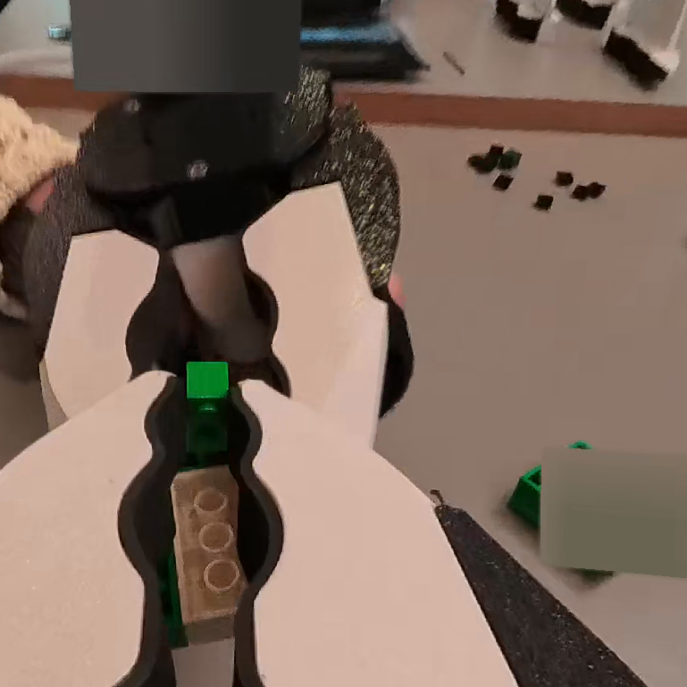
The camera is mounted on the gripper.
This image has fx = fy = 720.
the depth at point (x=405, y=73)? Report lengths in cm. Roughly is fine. 51
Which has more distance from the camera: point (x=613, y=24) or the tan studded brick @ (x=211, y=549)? point (x=613, y=24)
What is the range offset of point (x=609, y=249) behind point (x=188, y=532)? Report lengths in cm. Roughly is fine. 29
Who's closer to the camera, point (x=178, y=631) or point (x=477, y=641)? point (x=477, y=641)
